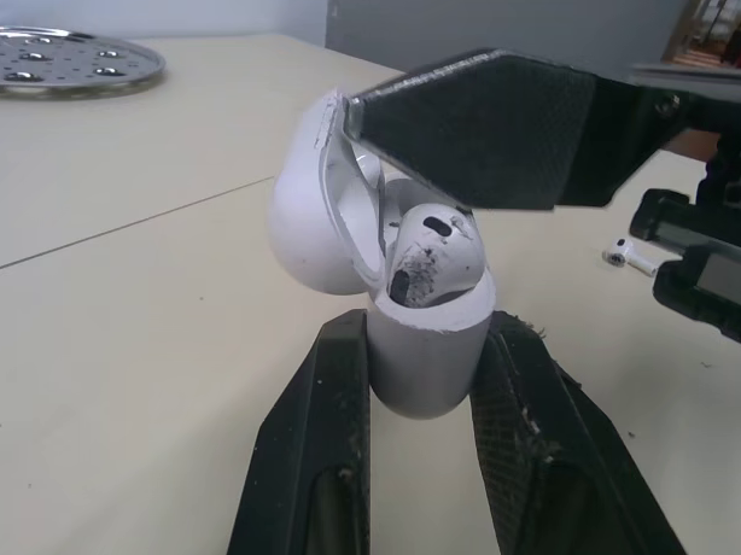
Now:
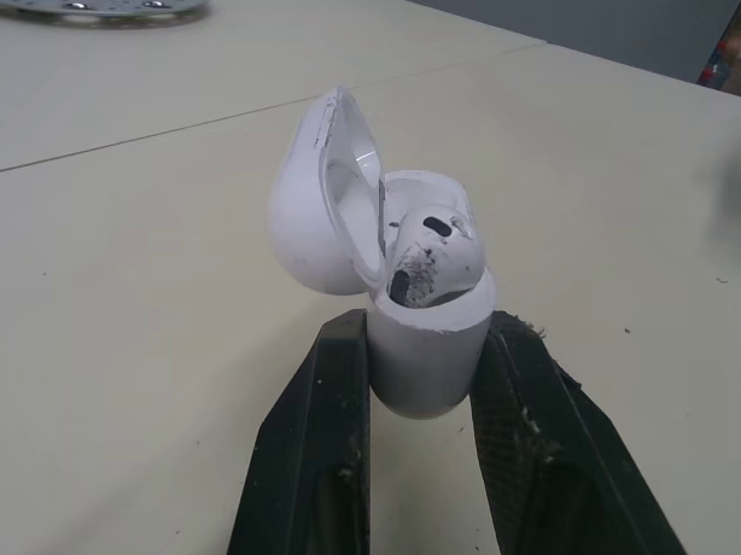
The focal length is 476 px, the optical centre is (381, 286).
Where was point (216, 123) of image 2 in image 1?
[177, 200]
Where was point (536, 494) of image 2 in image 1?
on the gripper
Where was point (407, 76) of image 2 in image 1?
hidden
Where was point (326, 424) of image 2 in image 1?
on the gripper
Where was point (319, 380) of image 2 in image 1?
on the gripper
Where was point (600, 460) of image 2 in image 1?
on the gripper
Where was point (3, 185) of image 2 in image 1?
out of view
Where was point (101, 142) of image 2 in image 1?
[53, 228]
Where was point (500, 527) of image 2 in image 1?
on the gripper
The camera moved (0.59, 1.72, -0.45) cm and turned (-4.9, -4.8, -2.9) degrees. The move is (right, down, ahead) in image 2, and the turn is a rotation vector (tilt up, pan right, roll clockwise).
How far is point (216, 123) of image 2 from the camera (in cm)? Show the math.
In image 1: (177, 200)
Lens distortion: small
With the camera's turn undone = (177, 200) rotated by (4.9, 4.8, 2.9) degrees = (225, 151)
Parallax in y = 151 − 123 = 28 px
Pixels from centre = 151 − 286 = -135 px
Depth = (focal length × move down − pixels from centre × move ahead) / parallax = (476 × 1.72 − (-135) × (-0.45)) / 28 = (818.72 − 60.75) / 28 = 757.97 / 28 = 27.1 cm
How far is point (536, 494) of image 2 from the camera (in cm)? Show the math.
In image 1: it moves with the camera, so can't triangulate
Depth by eye ≈ 6.2 cm
